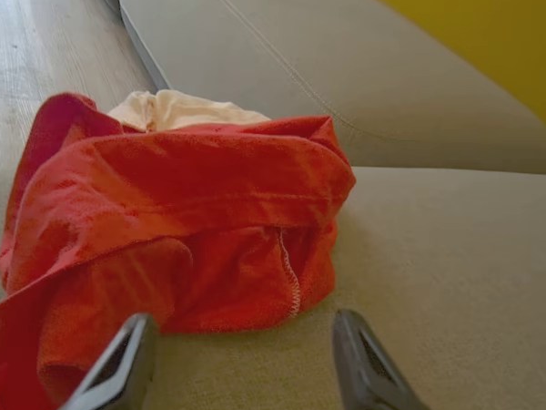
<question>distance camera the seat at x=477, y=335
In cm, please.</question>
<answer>Approx. 28.1 cm</answer>
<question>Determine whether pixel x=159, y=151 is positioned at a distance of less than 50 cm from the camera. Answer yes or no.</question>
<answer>Yes</answer>
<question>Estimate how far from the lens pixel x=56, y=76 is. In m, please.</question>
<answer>Approx. 1.123 m</answer>
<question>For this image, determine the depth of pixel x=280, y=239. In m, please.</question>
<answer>Approx. 0.233 m</answer>
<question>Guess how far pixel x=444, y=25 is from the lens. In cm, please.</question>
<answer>Approx. 108.7 cm</answer>
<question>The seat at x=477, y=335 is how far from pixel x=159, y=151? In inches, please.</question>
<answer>Approx. 8.7 in</answer>
